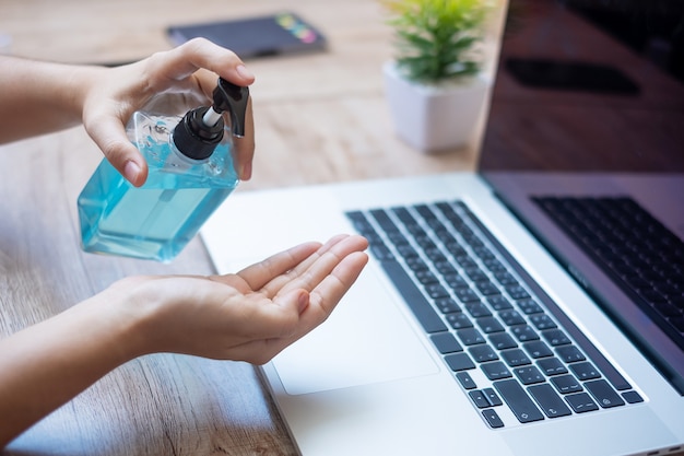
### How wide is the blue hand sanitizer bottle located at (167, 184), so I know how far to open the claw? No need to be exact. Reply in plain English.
It measures about 8 cm.

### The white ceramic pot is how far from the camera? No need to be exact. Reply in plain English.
Depth: 116 cm.

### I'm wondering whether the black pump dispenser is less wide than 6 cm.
yes

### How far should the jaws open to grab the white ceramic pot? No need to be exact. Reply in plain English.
9 cm wide.

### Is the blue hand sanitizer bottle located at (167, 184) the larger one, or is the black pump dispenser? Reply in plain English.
The blue hand sanitizer bottle is larger.

